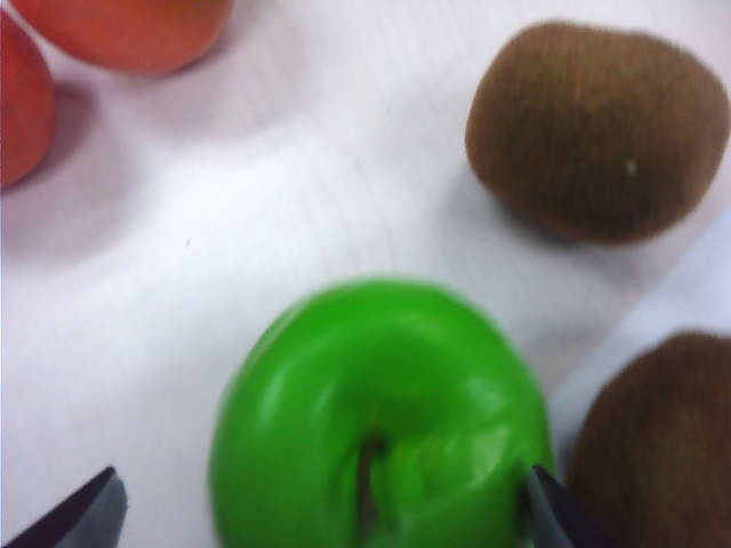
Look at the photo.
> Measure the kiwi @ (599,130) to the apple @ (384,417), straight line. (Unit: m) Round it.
Approx. 0.09 m
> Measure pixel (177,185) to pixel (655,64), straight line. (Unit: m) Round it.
Approx. 0.16 m
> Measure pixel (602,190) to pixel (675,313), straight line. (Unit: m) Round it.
Approx. 0.06 m
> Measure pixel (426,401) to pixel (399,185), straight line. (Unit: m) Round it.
Approx. 0.10 m
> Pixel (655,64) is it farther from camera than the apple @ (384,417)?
Yes
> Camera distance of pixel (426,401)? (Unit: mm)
Approx. 105 mm
